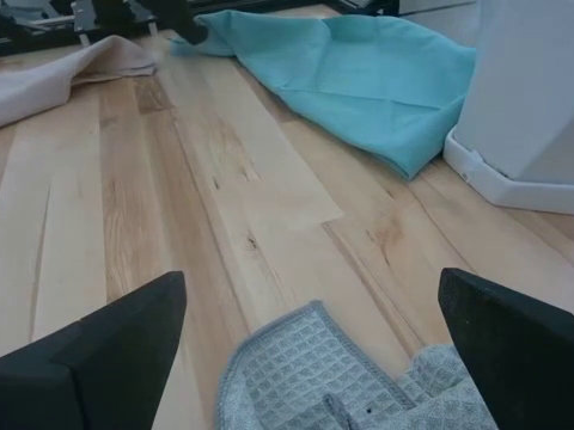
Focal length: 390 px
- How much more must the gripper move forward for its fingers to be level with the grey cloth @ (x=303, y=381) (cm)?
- 5.4 cm
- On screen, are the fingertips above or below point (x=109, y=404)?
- above
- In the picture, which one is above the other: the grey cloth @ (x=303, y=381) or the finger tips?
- the finger tips
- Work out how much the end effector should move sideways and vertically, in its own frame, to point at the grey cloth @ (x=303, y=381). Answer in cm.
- 0.3 cm to the right and 8.7 cm down
